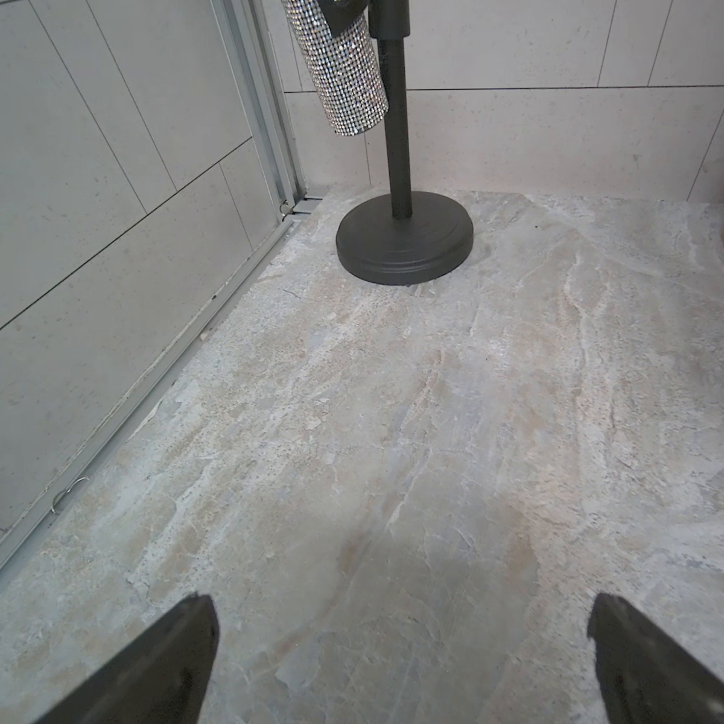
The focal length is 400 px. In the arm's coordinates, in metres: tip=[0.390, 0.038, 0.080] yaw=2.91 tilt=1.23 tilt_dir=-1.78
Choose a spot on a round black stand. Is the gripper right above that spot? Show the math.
Round black stand: pixel (406, 234)
Spot straight below the gripper: (422, 673)
Gap right in the image ≈ -0.003 m
Gap up in the image ≈ 0.262 m
Image right, in the arm's axes = (cos(yaw), sin(yaw)) = (cos(2.91), sin(2.91)) = (-0.973, 0.230)
Image up, in the arm's axes = (-sin(yaw), cos(yaw)) = (-0.230, -0.973)
Move = gap right × image right + gap up × image up = -0.003 × (-0.973, 0.230) + 0.262 × (-0.230, -0.973) = (-0.057, -0.256) m
Target = tip + move = (0.390, 0.038) + (-0.057, -0.256) = (0.333, -0.218) m
Length of the move = √((-0.057)² + (-0.256)²) = 0.262 m
Lined up (within 0.02 m)? 0.262 ≥ 0.02, so no
